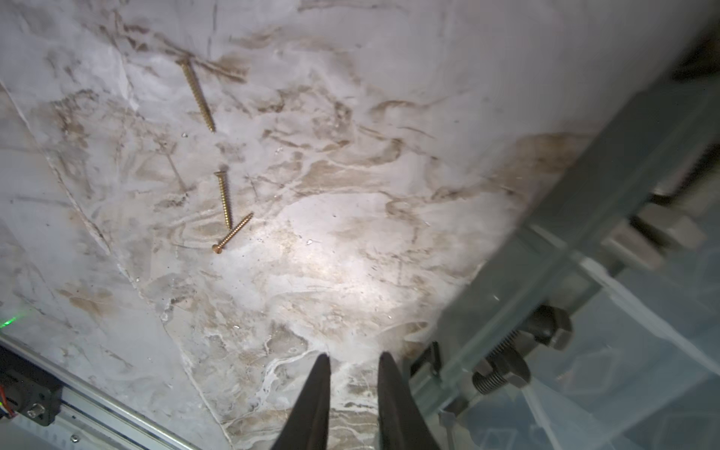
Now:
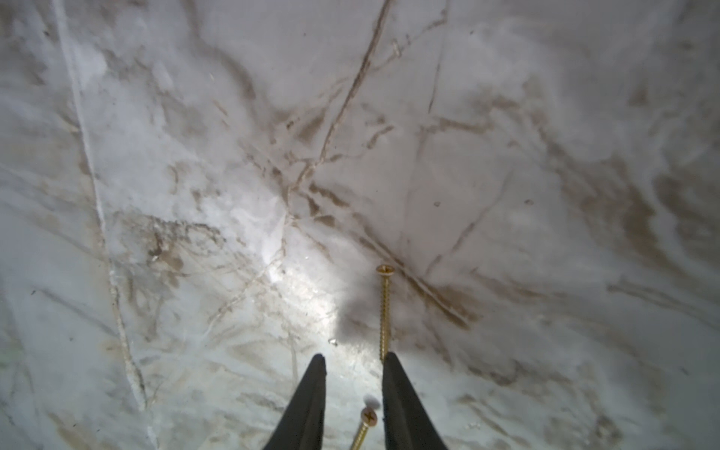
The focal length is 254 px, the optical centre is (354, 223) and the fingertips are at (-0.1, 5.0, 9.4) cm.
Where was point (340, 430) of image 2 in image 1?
[216, 198]
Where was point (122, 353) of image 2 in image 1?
[79, 217]
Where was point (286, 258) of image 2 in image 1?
[134, 88]
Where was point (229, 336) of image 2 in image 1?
[130, 165]
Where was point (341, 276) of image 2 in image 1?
[167, 84]
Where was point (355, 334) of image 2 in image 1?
[192, 121]
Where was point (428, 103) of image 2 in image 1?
out of view
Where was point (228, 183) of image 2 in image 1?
[81, 51]
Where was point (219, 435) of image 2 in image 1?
[157, 245]
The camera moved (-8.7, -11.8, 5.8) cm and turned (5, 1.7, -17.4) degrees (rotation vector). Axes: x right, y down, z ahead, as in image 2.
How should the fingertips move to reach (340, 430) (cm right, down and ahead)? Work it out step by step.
Match in image 1: (216, 198)
Lens distortion: small
Without the rotation = (216, 198) rotated by (-5, -1.7, 17.4) degrees = (219, 178)
Shift in y = 178 - 430 = -252 px
Pixels from centre = 178 - 223 = -45 px
Depth = (focal length · move down - pixels from centre · move ahead) / shift = (254 · (-11.8) - (-45) · 5.8) / (-252) = (-2997.2 - (-261)) / (-252) = -2736.2 / (-252) = 10.9 cm
Right of the camera ≈ -0.6 cm
Down from the camera ≈ 8.4 cm
From the fingertips = (right, down, depth) - fingertips = (-0.6, 8.4, 10.9) - (-0.1, 5.0, 9.4) = (-0.5, 3.4, 1.5) cm
Would closing now pinch that exact spot? no
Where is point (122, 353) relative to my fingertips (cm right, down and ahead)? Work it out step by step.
Match in image 1: (79, 217)
Lens distortion: small
Without the rotation = (79, 217) rotated by (-5, -1.7, 17.4) degrees = (77, 154)
Shift in y = 154 - 353 = -199 px
Pixels from centre = 154 - 223 = -69 px
Depth = (focal length · move down - pixels from centre · move ahead) / shift = (254 · (-11.8) - (-69) · 5.8) / (-199) = (-2997.2 - (-400.2)) / (-199) = -2597 / (-199) = 13.1 cm
Right of the camera ≈ -12.1 cm
Down from the camera ≈ 6.3 cm
From the fingertips = (right, down, depth) - fingertips = (-12.1, 6.3, 13.1) - (-0.1, 5.0, 9.4) = (-12.0, 1.3, 3.7) cm
Would closing now pinch that exact spot? no
